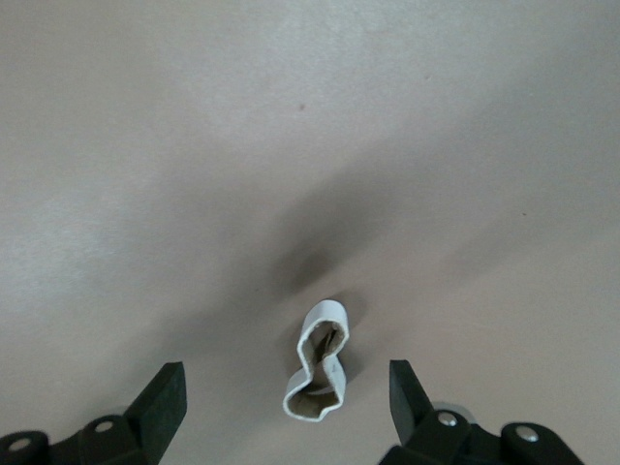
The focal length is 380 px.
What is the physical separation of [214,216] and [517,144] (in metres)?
0.156

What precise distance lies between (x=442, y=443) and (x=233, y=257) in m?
0.133

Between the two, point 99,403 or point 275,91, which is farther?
point 99,403

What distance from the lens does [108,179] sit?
185mm

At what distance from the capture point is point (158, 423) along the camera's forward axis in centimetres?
12.3

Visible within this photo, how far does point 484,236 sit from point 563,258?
4.7cm

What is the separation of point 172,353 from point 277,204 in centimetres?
10.6

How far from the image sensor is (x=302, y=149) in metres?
0.183

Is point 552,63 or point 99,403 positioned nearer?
point 552,63

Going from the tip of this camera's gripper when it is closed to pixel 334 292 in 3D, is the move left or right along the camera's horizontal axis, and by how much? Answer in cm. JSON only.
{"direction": "right", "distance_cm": 2.3}

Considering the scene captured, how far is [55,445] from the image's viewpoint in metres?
0.105

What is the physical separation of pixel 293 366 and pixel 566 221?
0.555ft

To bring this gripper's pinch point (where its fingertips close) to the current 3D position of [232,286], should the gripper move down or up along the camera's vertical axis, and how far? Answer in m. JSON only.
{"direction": "up", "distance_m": 0.032}

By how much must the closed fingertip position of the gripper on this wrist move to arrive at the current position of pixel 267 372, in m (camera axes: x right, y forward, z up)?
(-0.015, 0.054, -0.021)

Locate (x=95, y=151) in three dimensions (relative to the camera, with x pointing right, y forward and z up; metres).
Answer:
(-0.105, 0.181, 0.040)

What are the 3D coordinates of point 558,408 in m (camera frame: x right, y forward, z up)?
(0.152, 0.229, -0.108)

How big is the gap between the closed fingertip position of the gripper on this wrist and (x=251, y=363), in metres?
0.060

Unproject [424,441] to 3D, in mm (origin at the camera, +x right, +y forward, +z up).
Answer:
(29, 96, -54)

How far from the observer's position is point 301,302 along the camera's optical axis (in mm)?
206

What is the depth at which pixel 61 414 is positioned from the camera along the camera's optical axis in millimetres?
222

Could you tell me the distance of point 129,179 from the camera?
0.185 m

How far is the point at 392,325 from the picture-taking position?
0.693 feet

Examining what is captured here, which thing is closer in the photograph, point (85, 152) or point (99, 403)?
point (85, 152)

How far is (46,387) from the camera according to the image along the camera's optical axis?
0.712 ft

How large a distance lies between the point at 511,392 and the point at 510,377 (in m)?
0.011
